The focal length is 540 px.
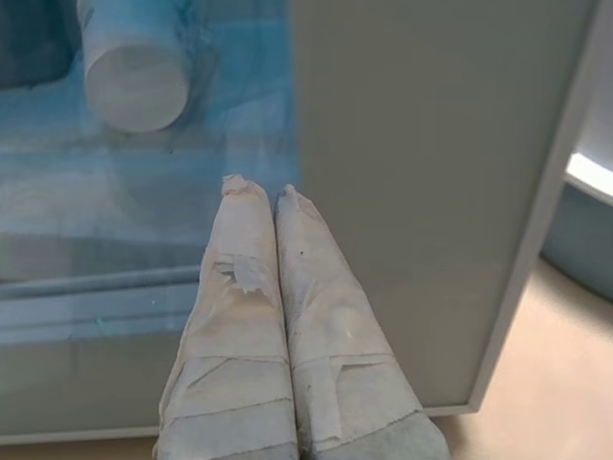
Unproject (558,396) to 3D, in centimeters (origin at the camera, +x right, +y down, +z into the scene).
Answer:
(9.8, 6.6, 23.0)

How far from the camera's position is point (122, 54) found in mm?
270

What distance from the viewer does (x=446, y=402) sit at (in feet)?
0.691

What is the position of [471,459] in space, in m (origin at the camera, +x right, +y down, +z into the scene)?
(0.060, 0.086, 0.211)

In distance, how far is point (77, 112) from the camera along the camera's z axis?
319 mm

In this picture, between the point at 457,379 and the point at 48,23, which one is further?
the point at 48,23

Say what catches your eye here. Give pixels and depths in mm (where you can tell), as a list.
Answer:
- cup (140,41): 270 mm
- shut door (423,148)

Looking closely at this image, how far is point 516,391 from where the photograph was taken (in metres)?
0.232

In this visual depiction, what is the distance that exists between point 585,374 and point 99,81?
26.3cm

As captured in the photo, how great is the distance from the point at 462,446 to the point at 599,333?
0.273 feet

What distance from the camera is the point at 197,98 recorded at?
31.4 centimetres

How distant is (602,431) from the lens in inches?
8.62

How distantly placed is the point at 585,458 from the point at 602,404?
0.025m

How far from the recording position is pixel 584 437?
0.714 ft

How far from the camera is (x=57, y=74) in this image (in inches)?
13.77

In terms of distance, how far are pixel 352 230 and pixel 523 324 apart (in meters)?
0.134
